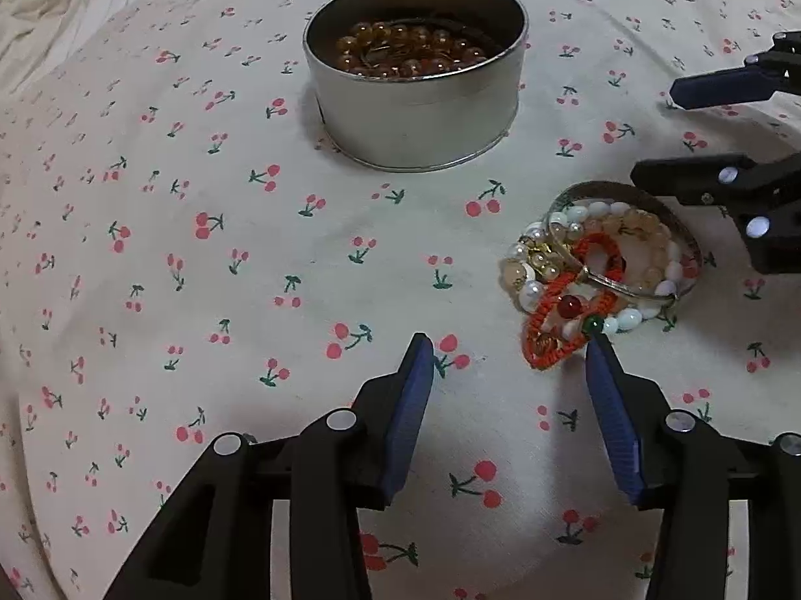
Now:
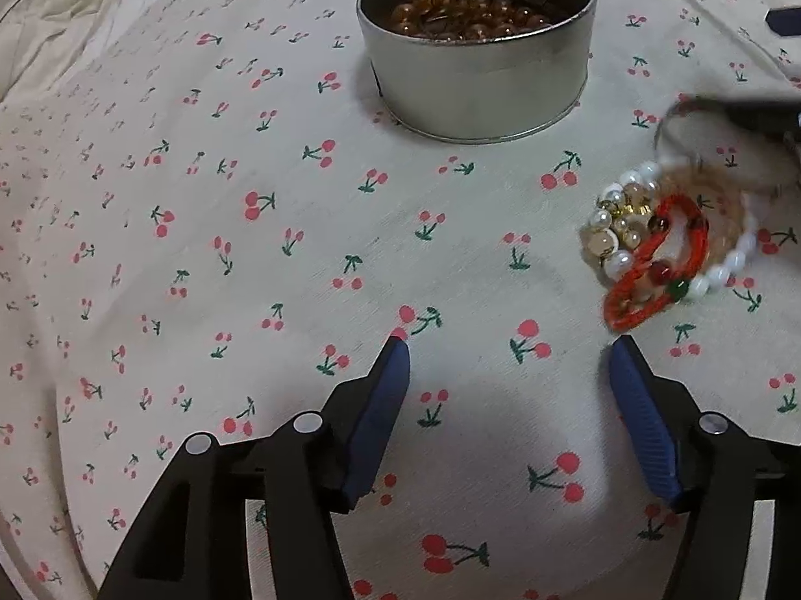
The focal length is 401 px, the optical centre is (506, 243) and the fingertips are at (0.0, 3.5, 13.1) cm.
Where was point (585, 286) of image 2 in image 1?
[503, 308]
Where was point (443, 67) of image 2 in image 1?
[379, 102]
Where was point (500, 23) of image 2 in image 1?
[437, 54]
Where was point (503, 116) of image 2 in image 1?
[433, 147]
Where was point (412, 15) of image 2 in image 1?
[354, 47]
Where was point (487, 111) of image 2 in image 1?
[418, 142]
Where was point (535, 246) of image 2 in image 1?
[457, 268]
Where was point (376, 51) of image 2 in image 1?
[319, 81]
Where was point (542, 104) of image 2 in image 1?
[470, 135]
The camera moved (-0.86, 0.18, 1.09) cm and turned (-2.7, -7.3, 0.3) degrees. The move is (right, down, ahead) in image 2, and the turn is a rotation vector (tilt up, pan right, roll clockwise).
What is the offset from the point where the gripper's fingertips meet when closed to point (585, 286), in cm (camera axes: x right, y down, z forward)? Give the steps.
Match in image 1: (503, 308)
Lens distortion: small
Corrected for the turn = (503, 308) rotated by (2.7, 7.3, -0.3) degrees = (554, 289)
Shift in x = 554 − 585 = -31 px
Pixels from centre = 554 − 506 = 48 px
Depth = (focal length × move right − pixels from centre × move ahead) / shift = (401 × (-0.86) − 48 × 1.09) / (-31) = (-344.86 − 52.32) / (-31) = -397.18 / (-31) = 12.8 cm
Right of the camera = (x − centre x) × depth / focal length = (585 − 506) × 12.8 / 401 = 2.5 cm
Down from the camera = (y − centre y) × depth / focal length = (286 − 243) × 12.8 / 401 = 1.4 cm
From the fingertips = (right, down, depth) − fingertips = (2.5, 1.4, 12.8) − (0.0, 3.5, 13.1) = (2.5, -2.1, -0.3) cm
Between the fingers? no
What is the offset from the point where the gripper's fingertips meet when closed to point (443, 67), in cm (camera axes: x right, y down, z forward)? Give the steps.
Match in image 1: (379, 102)
Lens distortion: too large to triangulate
Depth ≈ 12.3 cm
Right of the camera ≈ -2.1 cm
Down from the camera ≈ -5.9 cm
From the fingertips = (right, down, depth) − fingertips = (-2.1, -5.9, 12.3) − (0.0, 3.5, 13.1) = (-2.1, -9.4, -0.8) cm
Between the fingers? no
